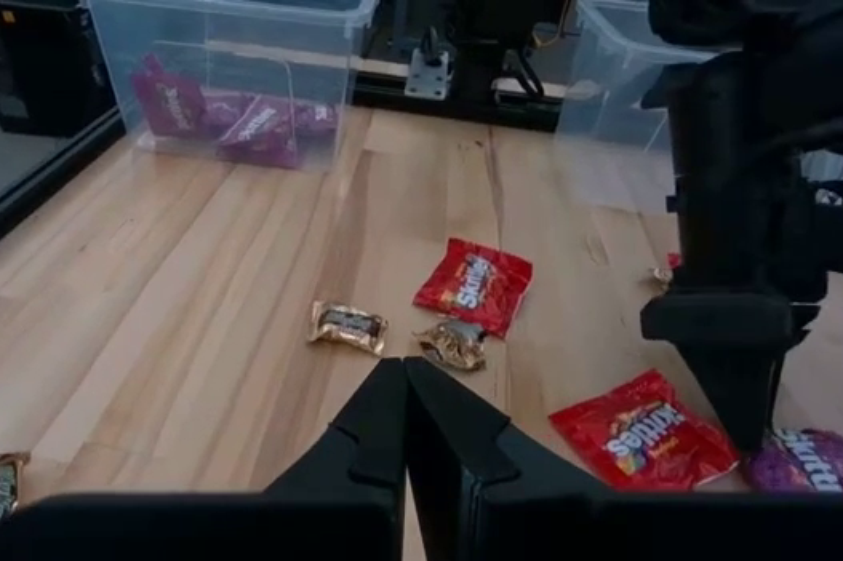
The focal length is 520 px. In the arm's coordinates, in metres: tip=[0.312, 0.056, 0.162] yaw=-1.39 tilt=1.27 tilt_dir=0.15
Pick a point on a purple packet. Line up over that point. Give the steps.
Purple packet: at (805, 461)
Spot straight below the gripper: below the image
Gap right in the image: about 0.251 m
Gap up in the image: about 0.090 m
Image right, in the arm's axes = (cos(yaw), sin(yaw)) = (cos(-1.39), sin(-1.39)) = (0.180, -0.984)
Image up, in the arm's axes = (-sin(yaw), cos(yaw)) = (0.984, 0.180)
Move = gap right * image right + gap up * image up = 0.251 * (0.180, -0.984) + 0.090 * (0.984, 0.180) = (0.134, -0.231) m
Goal = tip + move = (0.312, 0.056) + (0.134, -0.231) = (0.446, -0.175) m
Length of the move = sqrt(0.134^2 + (-0.231)^2) = 0.267 m
Lined up before moving (within 0.02 m)? 0.267 >= 0.02, so no
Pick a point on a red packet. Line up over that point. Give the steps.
Red packet: at (475, 286)
Spot straight below the gripper: below the image
Gap right in the image: about 0.094 m
Gap up in the image: about 0.227 m
Image right, in the arm's axes = (cos(yaw), sin(yaw)) = (cos(-1.39), sin(-1.39)) = (0.180, -0.984)
Image up, in the arm's axes = (-sin(yaw), cos(yaw)) = (0.984, 0.180)
Move = gap right * image right + gap up * image up = 0.094 * (0.180, -0.984) + 0.227 * (0.984, 0.180) = (0.240, -0.052) m
Goal = tip + move = (0.312, 0.056) + (0.240, -0.052) = (0.552, 0.004) m
Length of the move = sqrt(0.240^2 + (-0.052)^2) = 0.246 m
Lined up before moving (within 0.02 m)? 0.246 >= 0.02, so no
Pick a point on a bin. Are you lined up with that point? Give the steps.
Bin: at (229, 69)
Spot straight below the gripper: below the image
Gap right in the image: about -0.112 m
Gap up in the image: about 0.405 m
Image right, in the arm's axes = (cos(yaw), sin(yaw)) = (cos(-1.39), sin(-1.39)) = (0.180, -0.984)
Image up, in the arm's axes = (-sin(yaw), cos(yaw)) = (0.984, 0.180)
Move = gap right * image right + gap up * image up = -0.112 * (0.180, -0.984) + 0.405 * (0.984, 0.180) = (0.378, 0.183) m
Goal = tip + move = (0.312, 0.056) + (0.378, 0.183) = (0.690, 0.239) m
Length of the move = sqrt(0.378^2 + 0.183^2) = 0.420 m
Lined up (within 0.02 m)? 0.420 >= 0.02, so no
